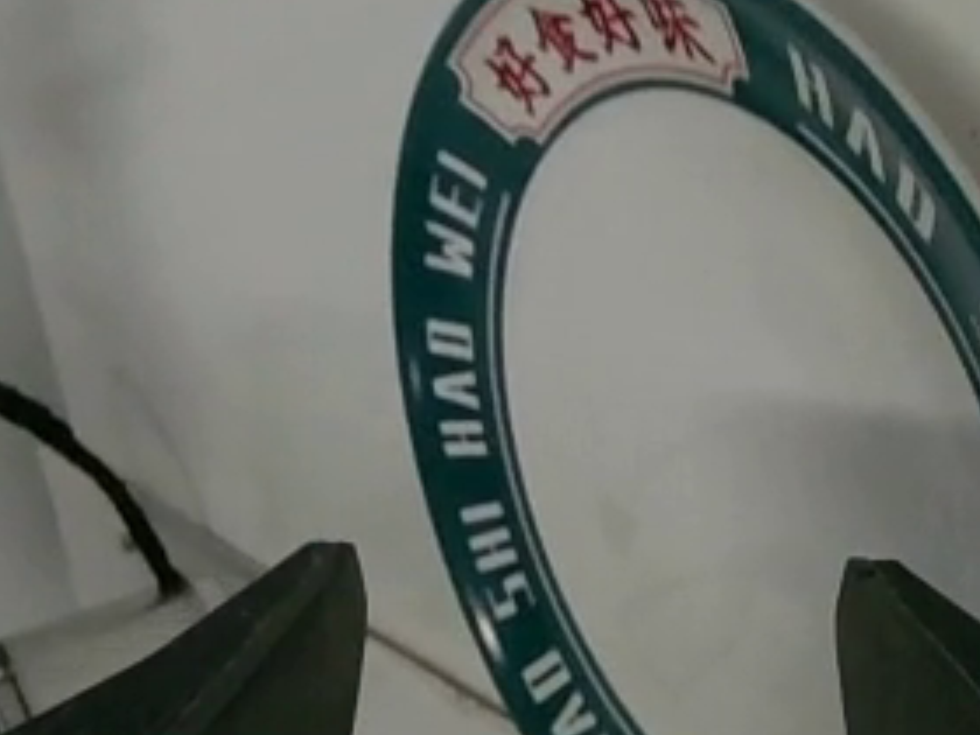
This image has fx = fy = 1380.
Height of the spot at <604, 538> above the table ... 0 cm
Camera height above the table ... 13 cm
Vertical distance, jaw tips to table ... 6 cm
